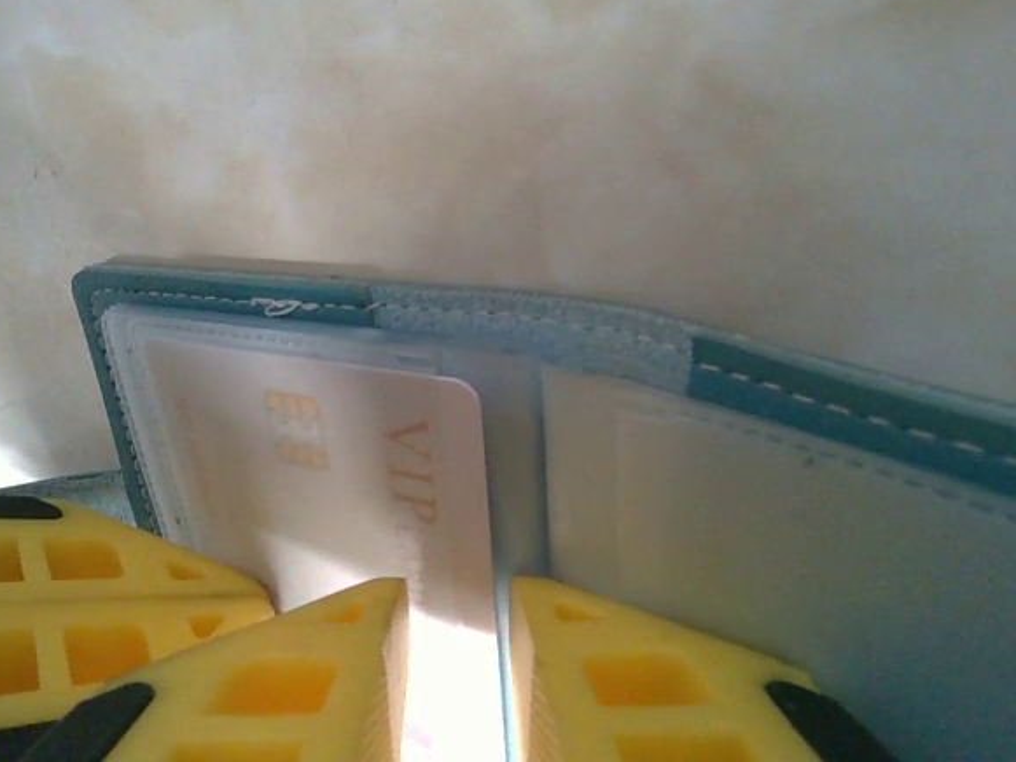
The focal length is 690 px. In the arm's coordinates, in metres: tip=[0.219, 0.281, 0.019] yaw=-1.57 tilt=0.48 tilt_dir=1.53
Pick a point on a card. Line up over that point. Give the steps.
Card: at (319, 474)
Where the gripper would land: (461, 609)
Gap right in the picture ≈ -0.022 m
Gap up in the picture ≈ 0.016 m
Picture right, in the arm's axes = (cos(yaw), sin(yaw)) = (cos(-1.57), sin(-1.57)) = (0.001, -1.000)
Picture up, in the arm's axes = (-sin(yaw), cos(yaw)) = (1.000, 0.001)
Move = gap right × picture right + gap up × picture up = -0.022 × (0.001, -1.000) + 0.016 × (1.000, 0.001) = (0.016, 0.022) m
Goal = tip + move = (0.219, 0.281) + (0.016, 0.022) = (0.235, 0.303) m
Distance to move = √(0.016² + 0.022²) = 0.027 m
Lined up already (within 0.02 m)? 0.027 ≥ 0.02, so no
